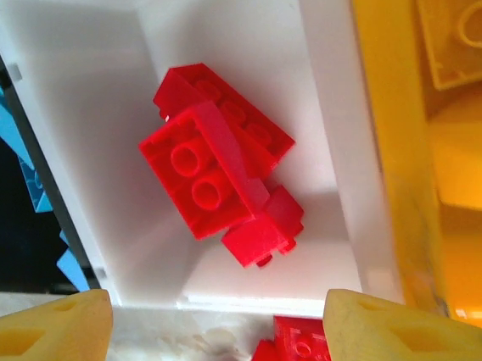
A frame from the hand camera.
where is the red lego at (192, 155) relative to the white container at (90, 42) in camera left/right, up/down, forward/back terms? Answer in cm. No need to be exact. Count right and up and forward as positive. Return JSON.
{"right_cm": 5, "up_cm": -5, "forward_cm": -1}

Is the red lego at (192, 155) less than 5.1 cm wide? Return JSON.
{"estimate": true}

